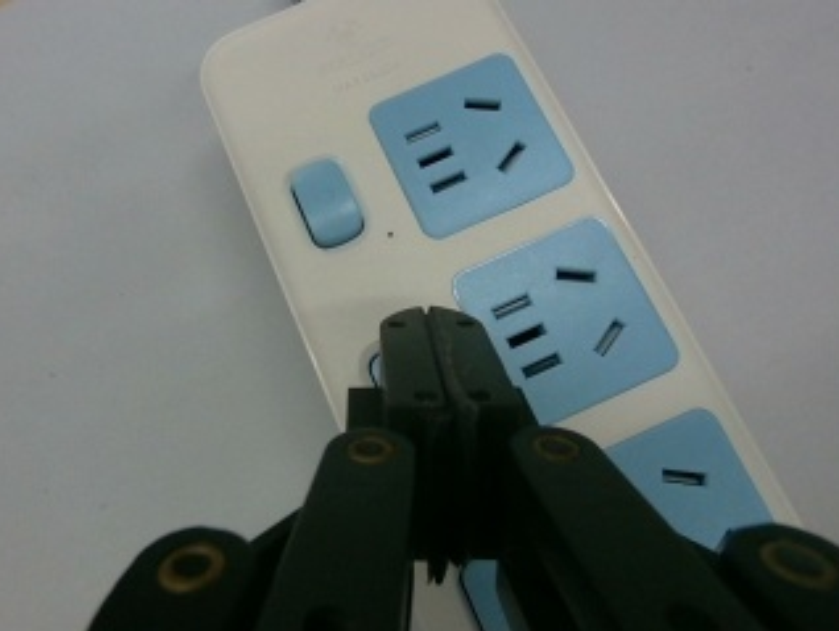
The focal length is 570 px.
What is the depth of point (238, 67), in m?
0.13
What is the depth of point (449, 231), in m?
0.12
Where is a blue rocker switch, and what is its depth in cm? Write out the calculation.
Location: (325, 201)
Edge pixels: (302, 213), (351, 192)
Apparent span = √((351 - 302)² + (213 - 192)²) = 53 px
Actual span ≈ 1.1 cm
Distance = focal length · actual span / apparent span = 570 · 1.1 / 53 = 11.8 cm
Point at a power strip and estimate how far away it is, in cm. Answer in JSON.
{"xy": [254, 91], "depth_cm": 12.8}
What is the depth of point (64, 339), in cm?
14.8
